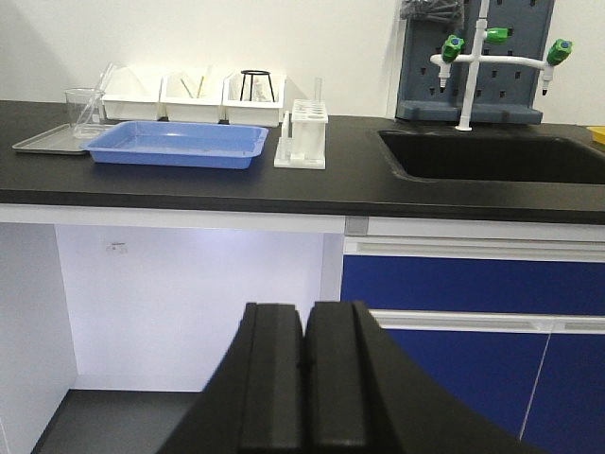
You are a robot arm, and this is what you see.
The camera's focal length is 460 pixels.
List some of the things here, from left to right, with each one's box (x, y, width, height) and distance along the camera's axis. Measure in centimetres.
grey flat tray: [12, 124, 78, 30], 100.6 cm
clear beaker: [65, 88, 42, 51], 98.9 cm
blue plastic tray: [80, 121, 188, 48], 101.7 cm
white plastic bin: [103, 66, 62, 54], 135.8 cm
white plastic bin: [160, 68, 65, 55], 133.2 cm
white plastic bin: [223, 72, 63, 55], 121.3 cm
white tube rack: [274, 99, 54, 70], 90.9 cm
blue cabinet: [341, 255, 264, 60], 81.5 cm
black sink: [379, 131, 226, 53], 125.7 cm
blue cabinet: [389, 330, 158, 106], 89.0 cm
white lab faucet: [430, 0, 142, 131], 103.5 cm
blue cabinet: [524, 335, 81, 119], 93.0 cm

